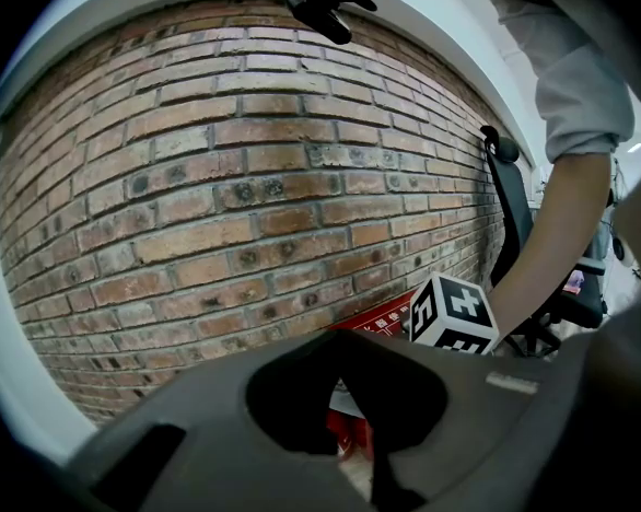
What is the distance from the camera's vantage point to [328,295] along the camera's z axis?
378 millimetres

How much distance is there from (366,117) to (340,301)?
1.501ft

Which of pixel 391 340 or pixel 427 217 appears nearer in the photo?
pixel 391 340

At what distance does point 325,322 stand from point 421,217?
1.335 feet

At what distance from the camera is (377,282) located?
423 millimetres

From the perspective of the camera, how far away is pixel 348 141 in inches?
12.50

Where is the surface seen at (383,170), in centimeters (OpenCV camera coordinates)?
(15.3, -21.3, 36.1)

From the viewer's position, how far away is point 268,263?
12.47 inches

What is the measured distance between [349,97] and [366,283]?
46.4 centimetres

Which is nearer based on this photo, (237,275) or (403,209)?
(237,275)

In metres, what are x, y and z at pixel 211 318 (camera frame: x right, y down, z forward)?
(-0.223, 0.129, 0.298)

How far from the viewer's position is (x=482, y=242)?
649mm

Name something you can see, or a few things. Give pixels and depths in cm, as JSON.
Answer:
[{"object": "box", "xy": [374, 315], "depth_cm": 37.7}]

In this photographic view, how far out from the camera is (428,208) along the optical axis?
44.1 centimetres

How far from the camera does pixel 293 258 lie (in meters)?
0.33

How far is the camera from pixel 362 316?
382 millimetres

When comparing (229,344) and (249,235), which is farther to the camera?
(229,344)

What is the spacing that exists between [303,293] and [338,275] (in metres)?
0.09
